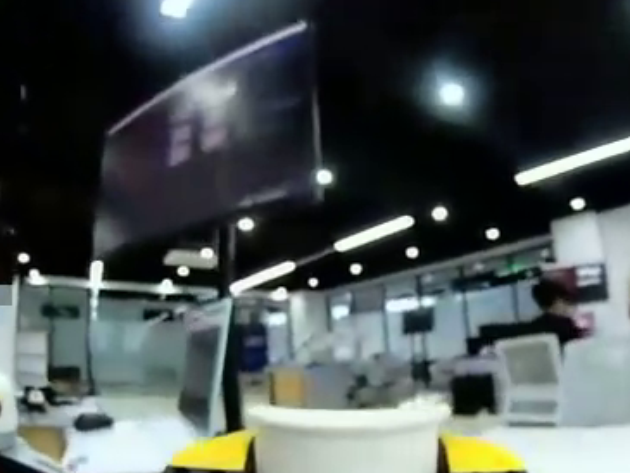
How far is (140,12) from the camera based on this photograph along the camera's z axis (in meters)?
1.71

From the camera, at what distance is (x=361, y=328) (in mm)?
5479

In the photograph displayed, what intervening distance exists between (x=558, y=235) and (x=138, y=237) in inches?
206.73

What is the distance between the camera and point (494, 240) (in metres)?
5.07

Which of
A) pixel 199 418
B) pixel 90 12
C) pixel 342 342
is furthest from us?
pixel 342 342

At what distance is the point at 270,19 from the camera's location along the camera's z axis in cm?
192.7

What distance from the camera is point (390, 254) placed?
18.588 feet

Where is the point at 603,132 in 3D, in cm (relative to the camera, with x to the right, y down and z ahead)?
(275.7, -112.4, 265.5)

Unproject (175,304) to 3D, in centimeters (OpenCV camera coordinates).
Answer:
(-235.3, 109.0, 574.6)

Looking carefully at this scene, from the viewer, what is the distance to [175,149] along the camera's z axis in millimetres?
668

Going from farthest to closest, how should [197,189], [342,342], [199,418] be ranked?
[342,342], [197,189], [199,418]

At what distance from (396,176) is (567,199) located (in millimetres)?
2575

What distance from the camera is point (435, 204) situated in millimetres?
4250

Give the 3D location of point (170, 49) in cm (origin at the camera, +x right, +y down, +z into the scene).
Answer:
(-95.8, -124.5, 204.7)

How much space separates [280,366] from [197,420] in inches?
195.16

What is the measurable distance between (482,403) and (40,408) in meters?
4.20

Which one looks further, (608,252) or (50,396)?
(608,252)

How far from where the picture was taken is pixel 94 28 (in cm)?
172.6

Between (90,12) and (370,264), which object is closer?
(90,12)

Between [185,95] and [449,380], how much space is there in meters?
4.73

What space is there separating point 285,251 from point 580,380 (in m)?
5.00

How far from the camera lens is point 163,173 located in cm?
67.1

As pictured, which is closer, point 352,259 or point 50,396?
point 50,396
